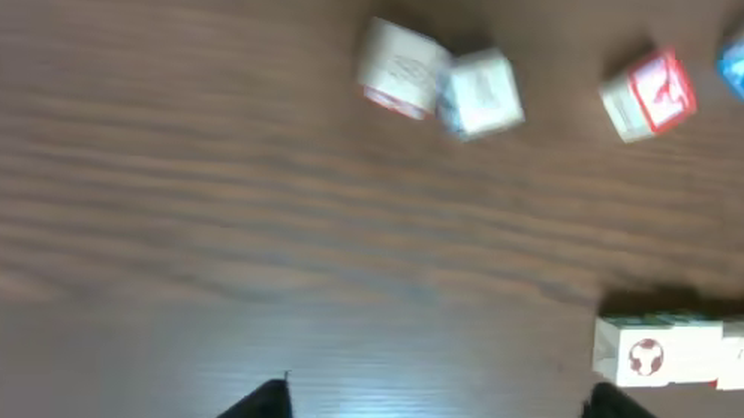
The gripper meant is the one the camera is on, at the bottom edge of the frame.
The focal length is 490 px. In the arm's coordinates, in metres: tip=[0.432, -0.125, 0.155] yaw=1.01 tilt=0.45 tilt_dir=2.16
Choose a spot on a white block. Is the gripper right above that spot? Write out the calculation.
White block: pixel (407, 60)
Going straight down, the gripper lands at: (376, 282)
Error right in the image ≈ 0.012 m
Error up in the image ≈ 0.108 m
Image right, in the arm's axes = (cos(yaw), sin(yaw)) = (cos(1.01), sin(1.01)) = (0.532, 0.847)
Image up, in the arm's axes = (-sin(yaw), cos(yaw)) = (-0.847, 0.532)
Move = error right × image right + error up × image up = 0.012 × (0.532, 0.847) + 0.108 × (-0.847, 0.532) = (-0.085, 0.068) m
Target = tip + move = (0.432, -0.125) + (-0.085, 0.068) = (0.347, -0.057) m
Distance to move = √((-0.085)² + 0.068²) = 0.109 m
Lined up (within 0.02 m)? 0.109 ≥ 0.02, so no
